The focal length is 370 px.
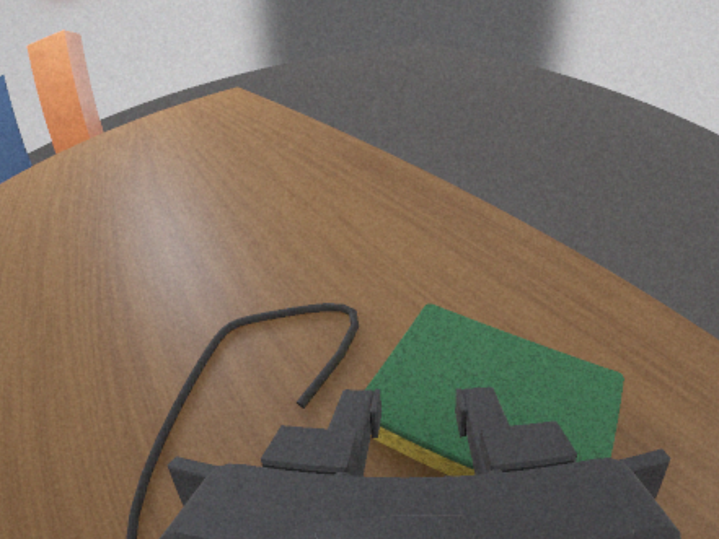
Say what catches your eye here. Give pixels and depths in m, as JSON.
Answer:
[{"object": "sponge", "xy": [488, 362], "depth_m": 0.165}]

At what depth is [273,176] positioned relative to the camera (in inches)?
14.86

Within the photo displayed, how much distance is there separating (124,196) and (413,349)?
38.6 cm

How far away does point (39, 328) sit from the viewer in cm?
22.7

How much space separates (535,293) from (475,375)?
0.331 feet

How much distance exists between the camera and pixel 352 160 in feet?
1.297

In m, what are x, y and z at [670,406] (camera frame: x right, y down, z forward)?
(0.175, 0.084, 0.151)

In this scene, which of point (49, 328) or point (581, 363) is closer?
point (581, 363)

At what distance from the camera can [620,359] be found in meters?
0.182

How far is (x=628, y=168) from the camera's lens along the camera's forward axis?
1.686m

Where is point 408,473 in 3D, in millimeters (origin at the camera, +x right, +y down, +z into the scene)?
(20, 94, 153)

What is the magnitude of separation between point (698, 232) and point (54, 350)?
206.6cm

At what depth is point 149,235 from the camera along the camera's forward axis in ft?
1.022

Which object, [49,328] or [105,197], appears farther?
[105,197]

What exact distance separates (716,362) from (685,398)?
4.9 cm

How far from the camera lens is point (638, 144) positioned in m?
1.987

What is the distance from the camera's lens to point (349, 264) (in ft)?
0.871

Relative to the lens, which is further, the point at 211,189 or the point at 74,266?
the point at 211,189
